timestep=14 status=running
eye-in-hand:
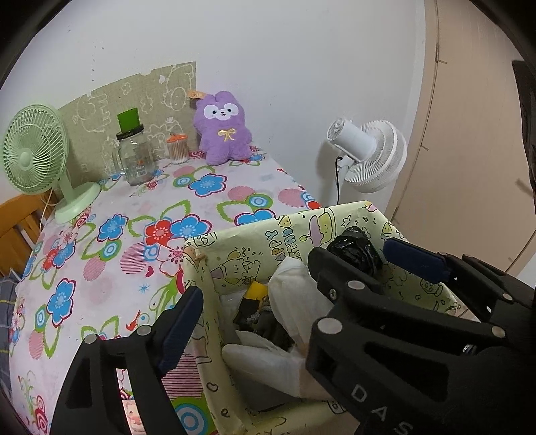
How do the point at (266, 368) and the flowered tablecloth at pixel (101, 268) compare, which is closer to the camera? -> The point at (266, 368).
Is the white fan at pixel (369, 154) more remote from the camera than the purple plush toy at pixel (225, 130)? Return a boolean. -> True
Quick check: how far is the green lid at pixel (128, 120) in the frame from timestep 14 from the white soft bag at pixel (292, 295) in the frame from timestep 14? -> 48.4 centimetres.
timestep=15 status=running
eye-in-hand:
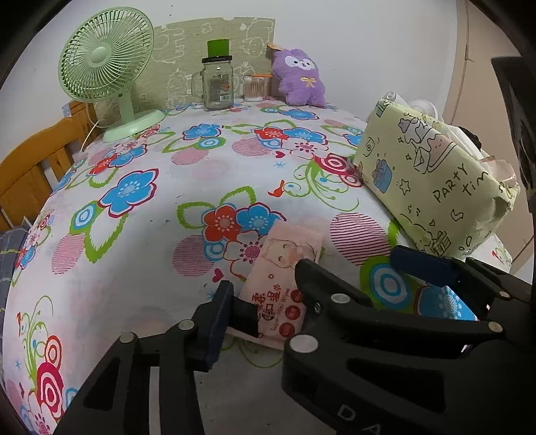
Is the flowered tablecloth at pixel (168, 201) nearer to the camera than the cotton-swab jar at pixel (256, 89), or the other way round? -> The flowered tablecloth.
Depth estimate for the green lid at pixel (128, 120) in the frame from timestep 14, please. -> 32.7 centimetres.
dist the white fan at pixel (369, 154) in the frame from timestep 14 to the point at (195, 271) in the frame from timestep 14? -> 66.5 centimetres.
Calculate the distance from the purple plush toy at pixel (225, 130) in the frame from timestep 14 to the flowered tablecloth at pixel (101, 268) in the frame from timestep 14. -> 40.2 centimetres.
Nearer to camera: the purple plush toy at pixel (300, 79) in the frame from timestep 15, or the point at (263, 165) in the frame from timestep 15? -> The point at (263, 165) in the frame from timestep 15.
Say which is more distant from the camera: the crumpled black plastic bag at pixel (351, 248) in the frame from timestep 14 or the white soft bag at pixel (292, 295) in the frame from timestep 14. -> The crumpled black plastic bag.
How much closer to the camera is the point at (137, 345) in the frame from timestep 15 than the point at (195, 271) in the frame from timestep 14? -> 8.4 centimetres.
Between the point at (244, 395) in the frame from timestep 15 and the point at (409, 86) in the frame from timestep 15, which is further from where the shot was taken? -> The point at (409, 86) in the frame from timestep 15.
